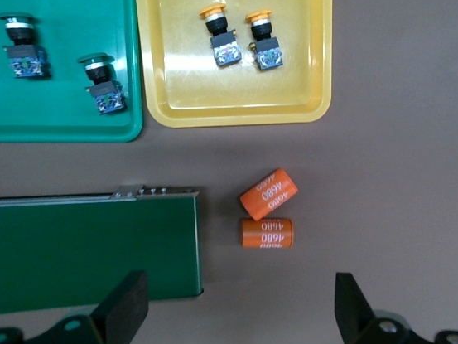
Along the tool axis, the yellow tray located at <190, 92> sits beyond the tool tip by 32.6 cm.
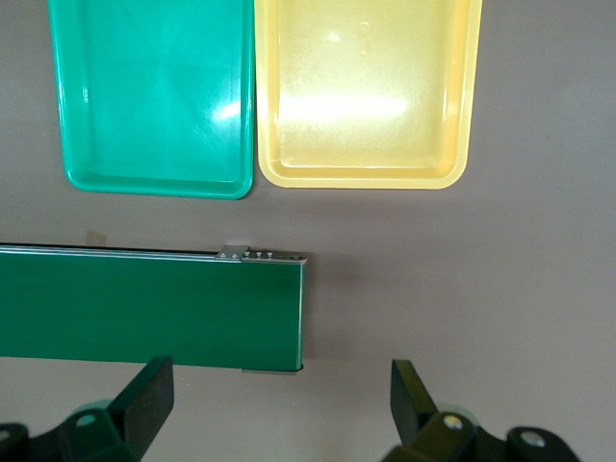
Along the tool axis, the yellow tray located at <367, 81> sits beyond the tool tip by 33.7 cm.
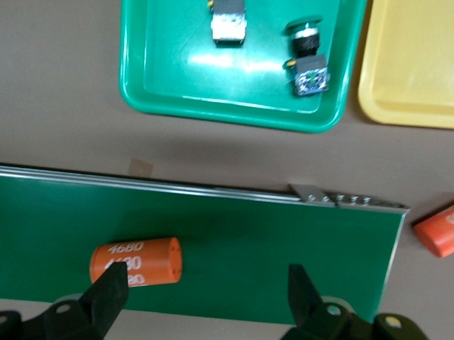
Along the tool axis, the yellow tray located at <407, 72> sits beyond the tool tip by 17.0 cm.
